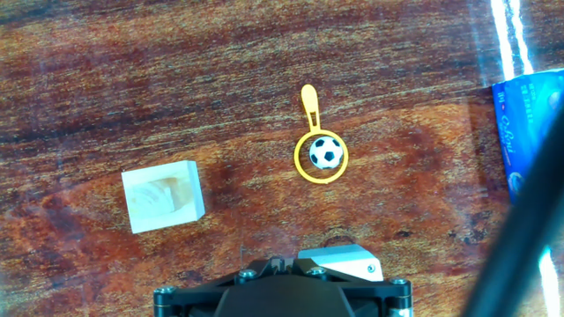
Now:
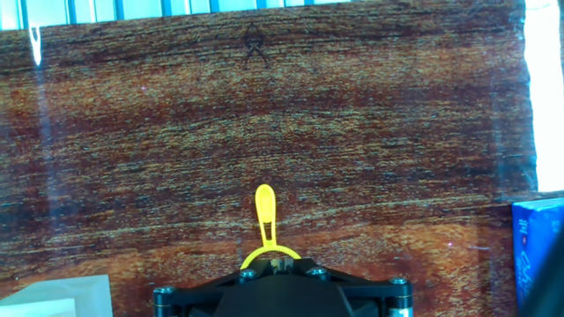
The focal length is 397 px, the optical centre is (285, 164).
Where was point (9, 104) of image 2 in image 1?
[107, 36]
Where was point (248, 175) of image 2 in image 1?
[294, 79]
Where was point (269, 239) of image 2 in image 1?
[315, 125]
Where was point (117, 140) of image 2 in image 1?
[193, 59]
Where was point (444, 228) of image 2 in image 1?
[444, 107]
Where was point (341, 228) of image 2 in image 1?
[367, 114]
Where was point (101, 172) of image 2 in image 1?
[183, 83]
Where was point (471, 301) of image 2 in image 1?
[469, 161]
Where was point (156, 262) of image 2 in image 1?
[231, 150]
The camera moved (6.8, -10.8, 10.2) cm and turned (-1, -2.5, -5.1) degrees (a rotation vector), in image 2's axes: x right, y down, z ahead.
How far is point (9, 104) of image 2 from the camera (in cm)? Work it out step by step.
Same point in image 1: (107, 36)
Lens distortion: small
With the camera's turn undone = (107, 36) rotated by (1, 2.5, 5.1) degrees = (139, 16)
Shift in x = 139 − 9 = 130 px
Pixels from centre = 139 − 285 = -146 px
Depth = (focal length × move right − pixels from centre × move ahead) ÷ shift = (397 × 6.8 − (-146) × 10.2) ÷ 130 = (2699.6 − (-1489.2)) ÷ 130 = 4188.8 ÷ 130 = 32.2 cm
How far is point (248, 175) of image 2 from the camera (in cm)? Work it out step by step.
Same point in image 1: (294, 79)
Lens distortion: small
With the camera's turn undone = (294, 79) rotated by (1, 2.5, 5.1) degrees = (319, 73)
Shift in y = 73 − 175 = -102 px
Pixels from centre = 73 − 164 = -91 px
Depth = (focal length × move down − pixels from centre × move ahead) ÷ shift = (397 × (-10.8) − (-91) × 10.2) ÷ (-102) = (-4287.6 − (-928.2)) ÷ (-102) = -3359.4 ÷ (-102) = 32.9 cm
